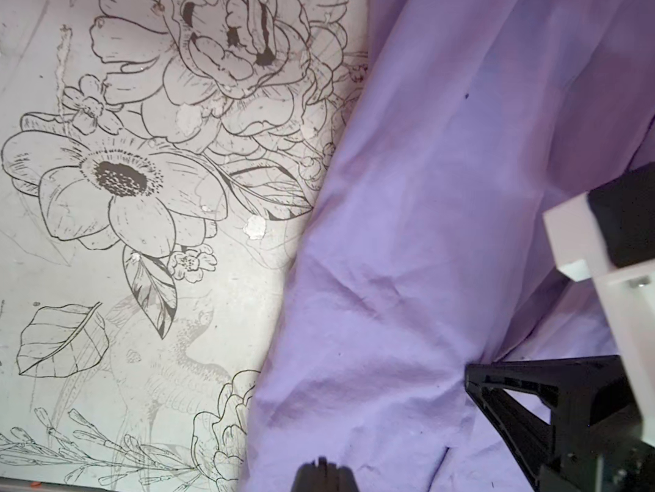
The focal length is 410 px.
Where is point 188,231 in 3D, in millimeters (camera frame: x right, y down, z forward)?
(-71, -6, 208)

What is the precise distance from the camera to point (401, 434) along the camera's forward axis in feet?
0.846

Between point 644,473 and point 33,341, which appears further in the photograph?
point 33,341

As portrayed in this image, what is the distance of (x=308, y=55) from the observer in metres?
0.190

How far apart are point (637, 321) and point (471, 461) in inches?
6.55

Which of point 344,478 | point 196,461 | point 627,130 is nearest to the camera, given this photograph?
point 344,478

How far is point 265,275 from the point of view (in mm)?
222

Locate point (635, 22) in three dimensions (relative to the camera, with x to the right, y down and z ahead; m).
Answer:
(0.151, -0.102, 0.204)

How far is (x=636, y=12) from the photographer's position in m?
0.203

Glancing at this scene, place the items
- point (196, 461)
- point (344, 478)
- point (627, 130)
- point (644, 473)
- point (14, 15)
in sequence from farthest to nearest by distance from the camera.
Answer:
point (196, 461) → point (627, 130) → point (14, 15) → point (644, 473) → point (344, 478)

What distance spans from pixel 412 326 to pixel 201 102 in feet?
0.498

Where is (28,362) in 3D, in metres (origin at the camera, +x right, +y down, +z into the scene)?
(-0.161, 0.059, 0.219)

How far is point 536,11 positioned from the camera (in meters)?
0.192

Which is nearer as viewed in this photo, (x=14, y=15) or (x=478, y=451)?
(x=14, y=15)

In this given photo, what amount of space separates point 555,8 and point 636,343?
0.466 feet

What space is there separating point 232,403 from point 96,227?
120 mm

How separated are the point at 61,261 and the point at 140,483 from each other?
0.143 m

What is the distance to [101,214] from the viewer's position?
7.87 inches

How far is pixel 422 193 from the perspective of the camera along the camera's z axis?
20.8 cm

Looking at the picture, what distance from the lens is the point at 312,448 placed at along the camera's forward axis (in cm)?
24.9

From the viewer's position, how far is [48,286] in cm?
20.8

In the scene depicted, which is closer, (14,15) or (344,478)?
(344,478)

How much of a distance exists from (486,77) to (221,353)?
193 millimetres
